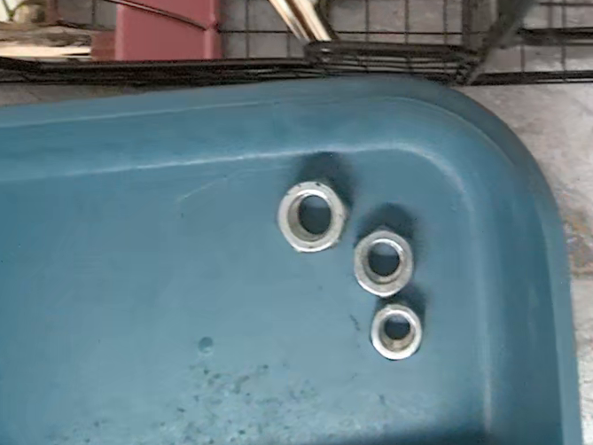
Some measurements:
Question: In this image, is the spot at x=443, y=367 over 16 in away from the camera?
Answer: no

Question: Give me the range from the camera to the spot at x=74, y=388. Give it in inches.
Answer: The depth is 10.1 in.

Question: Measure how far the spot at x=423, y=154 and the spot at x=74, y=388 are from each other. Give it in inches.
Answer: Just about 6.1 in.

Question: depth from camera for the spot at x=343, y=214
Give it in inches.
Answer: Estimated at 8.5 in.

Question: What depth does the camera see the spot at x=423, y=154 at? Give it in inches.
Answer: Around 8.5 in.

Question: From the camera's point of view, is the spot at x=486, y=178 or the spot at x=230, y=269 farther away?
Answer: The spot at x=230, y=269 is further.

